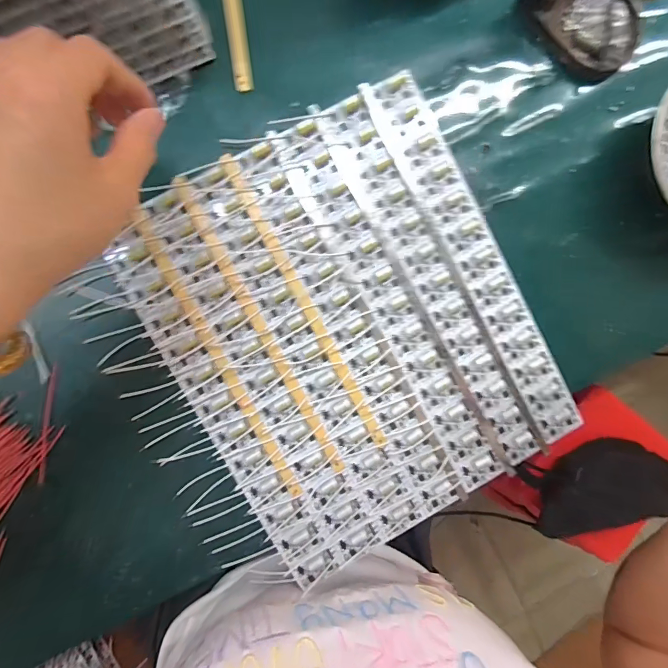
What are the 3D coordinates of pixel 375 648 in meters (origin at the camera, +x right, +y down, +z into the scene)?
(0.022, 0.168, 0.218)

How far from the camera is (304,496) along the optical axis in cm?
29.2

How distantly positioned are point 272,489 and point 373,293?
0.517ft

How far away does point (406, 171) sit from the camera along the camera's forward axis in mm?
288

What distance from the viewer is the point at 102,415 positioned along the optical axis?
0.279 meters

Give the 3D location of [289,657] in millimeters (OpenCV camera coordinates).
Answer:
(-23, 165, 208)

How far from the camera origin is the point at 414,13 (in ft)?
0.968

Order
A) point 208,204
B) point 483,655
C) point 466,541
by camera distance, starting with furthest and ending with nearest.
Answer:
point 466,541, point 208,204, point 483,655

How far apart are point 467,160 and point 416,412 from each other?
0.187 meters

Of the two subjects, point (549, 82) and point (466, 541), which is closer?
point (549, 82)

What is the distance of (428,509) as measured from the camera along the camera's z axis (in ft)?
0.995

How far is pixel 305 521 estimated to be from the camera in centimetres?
29.3

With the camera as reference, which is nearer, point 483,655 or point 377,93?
point 483,655

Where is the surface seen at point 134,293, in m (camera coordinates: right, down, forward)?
(-0.134, -0.028, 0.275)

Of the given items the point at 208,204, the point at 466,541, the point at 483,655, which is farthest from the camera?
the point at 466,541

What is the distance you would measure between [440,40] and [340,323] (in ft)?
0.717

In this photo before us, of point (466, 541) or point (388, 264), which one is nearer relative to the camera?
point (388, 264)

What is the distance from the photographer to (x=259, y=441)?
0.940 feet

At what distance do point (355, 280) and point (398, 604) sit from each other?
0.680 ft

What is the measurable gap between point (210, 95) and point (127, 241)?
0.114 metres

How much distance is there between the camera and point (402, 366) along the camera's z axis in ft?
0.971

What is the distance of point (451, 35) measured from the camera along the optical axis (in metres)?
0.295

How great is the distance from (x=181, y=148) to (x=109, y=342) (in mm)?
142
